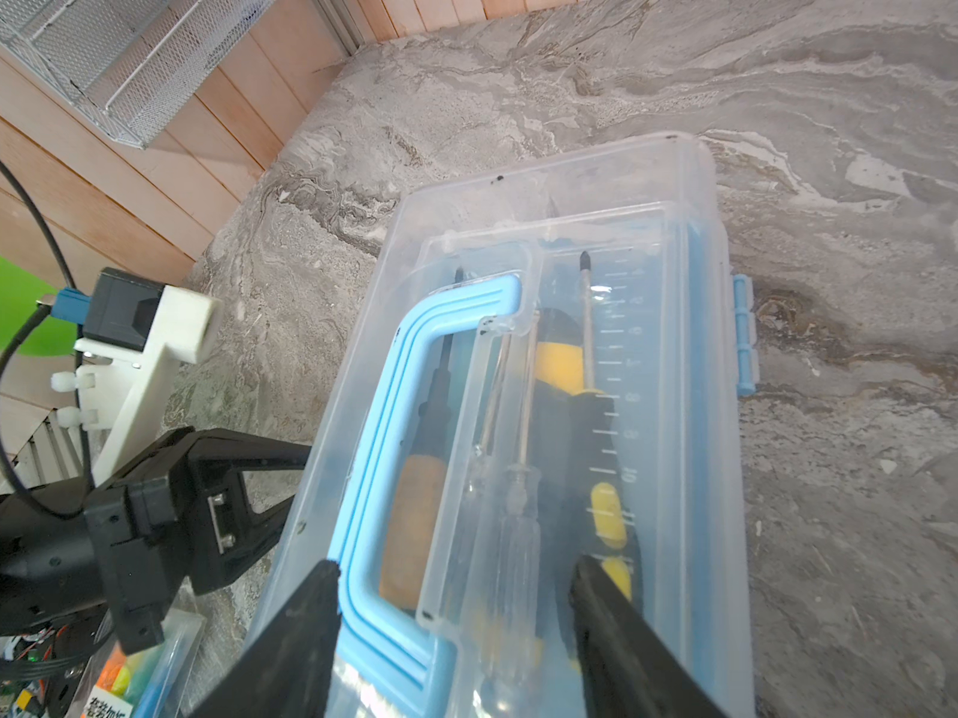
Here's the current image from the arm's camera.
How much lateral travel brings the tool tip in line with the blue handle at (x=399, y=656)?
Left by 1.3 centimeters.
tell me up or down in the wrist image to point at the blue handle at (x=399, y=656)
Down.
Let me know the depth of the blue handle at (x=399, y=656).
About 10.7 centimeters.
